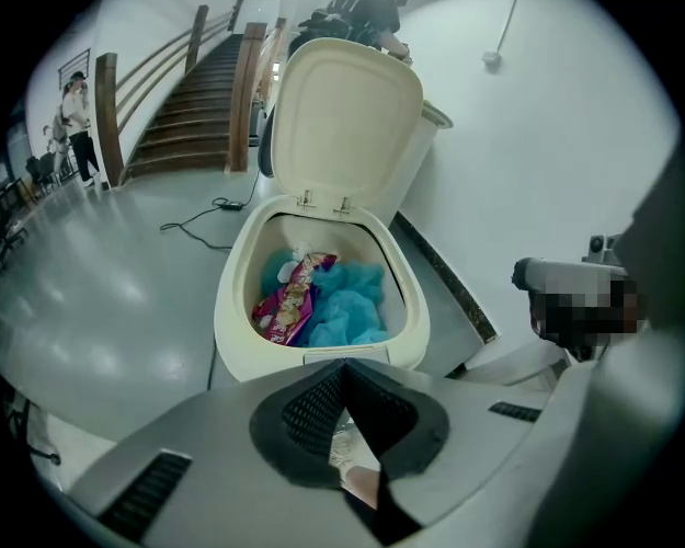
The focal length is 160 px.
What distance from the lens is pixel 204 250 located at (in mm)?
635

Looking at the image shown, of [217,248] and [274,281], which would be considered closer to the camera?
[274,281]

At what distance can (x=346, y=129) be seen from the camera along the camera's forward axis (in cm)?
19.3

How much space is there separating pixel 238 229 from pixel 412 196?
123.0 cm

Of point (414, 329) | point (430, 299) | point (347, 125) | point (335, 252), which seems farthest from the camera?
point (430, 299)

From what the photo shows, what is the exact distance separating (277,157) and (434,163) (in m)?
1.202

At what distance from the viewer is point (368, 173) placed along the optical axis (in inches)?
9.79

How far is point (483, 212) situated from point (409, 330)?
0.995m

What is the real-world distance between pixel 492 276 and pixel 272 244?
103.1cm

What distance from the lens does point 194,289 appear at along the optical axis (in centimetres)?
50.9

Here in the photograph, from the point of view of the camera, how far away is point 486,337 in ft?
2.358

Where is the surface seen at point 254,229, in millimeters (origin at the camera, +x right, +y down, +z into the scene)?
(-110, -56, 191)

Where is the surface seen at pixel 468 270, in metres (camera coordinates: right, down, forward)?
(0.749, -0.024, 0.845)

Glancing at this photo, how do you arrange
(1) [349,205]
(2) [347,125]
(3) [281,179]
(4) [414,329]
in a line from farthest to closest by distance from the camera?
(1) [349,205] > (3) [281,179] > (2) [347,125] > (4) [414,329]

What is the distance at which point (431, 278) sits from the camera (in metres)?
0.979

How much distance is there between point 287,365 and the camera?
104 mm

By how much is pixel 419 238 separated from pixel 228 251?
3.981 ft

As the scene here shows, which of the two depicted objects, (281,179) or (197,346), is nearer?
(281,179)

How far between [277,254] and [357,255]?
0.540ft

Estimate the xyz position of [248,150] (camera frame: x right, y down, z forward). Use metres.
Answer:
(-0.884, -1.156, 1.226)

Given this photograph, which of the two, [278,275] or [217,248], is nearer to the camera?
[278,275]

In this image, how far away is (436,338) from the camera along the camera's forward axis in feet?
2.304

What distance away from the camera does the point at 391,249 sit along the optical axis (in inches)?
9.51
